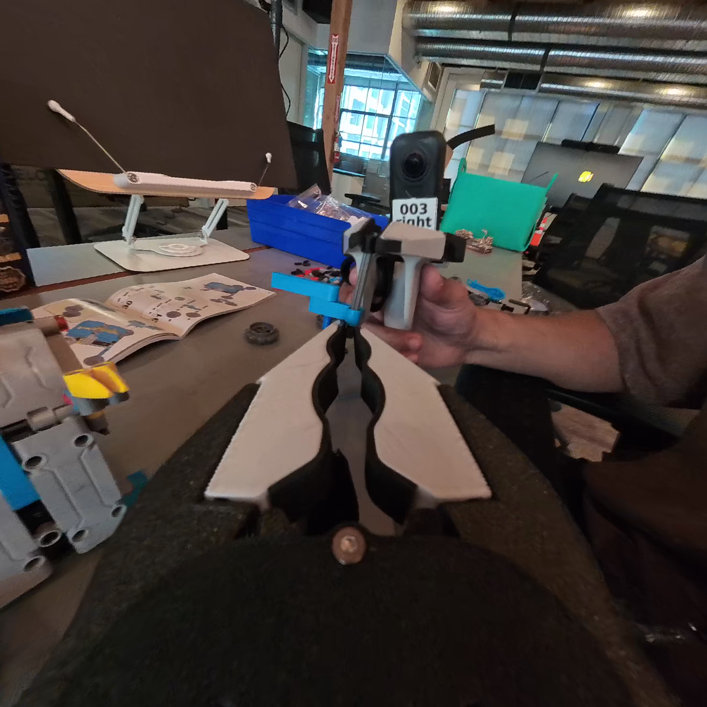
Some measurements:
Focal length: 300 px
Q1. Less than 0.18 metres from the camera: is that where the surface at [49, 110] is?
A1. no

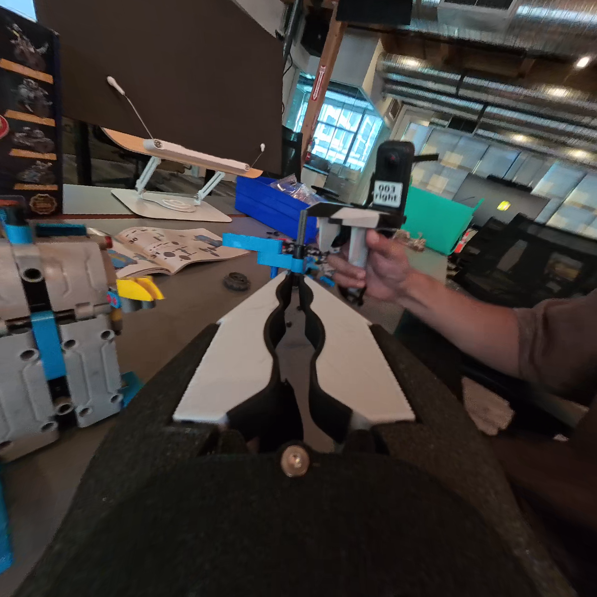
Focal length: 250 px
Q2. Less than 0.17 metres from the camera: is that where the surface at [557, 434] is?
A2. no

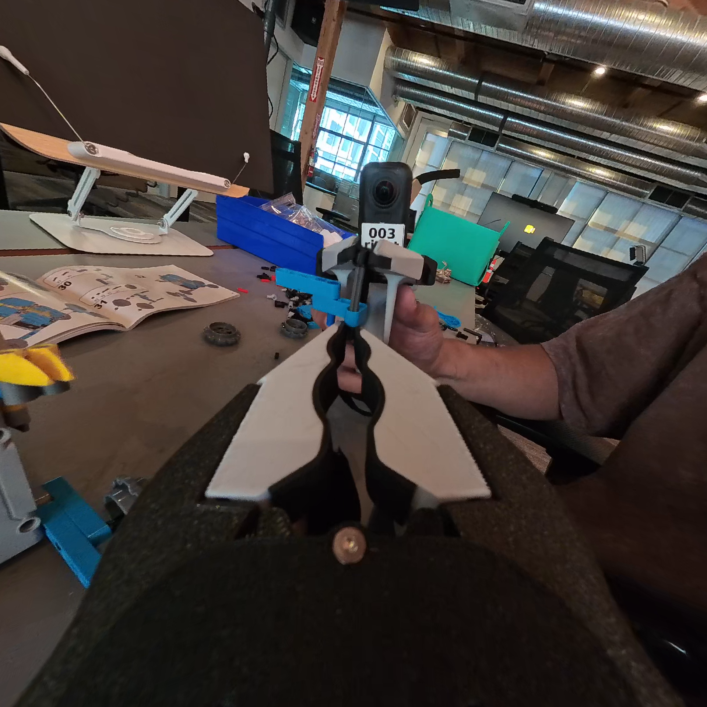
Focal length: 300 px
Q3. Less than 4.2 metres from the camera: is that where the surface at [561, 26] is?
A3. yes

